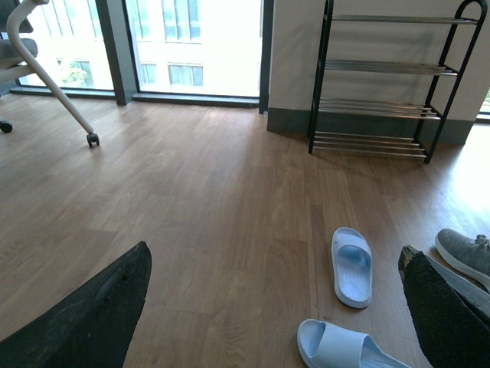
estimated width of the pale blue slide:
85 millimeters.
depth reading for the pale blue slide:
695 millimeters.
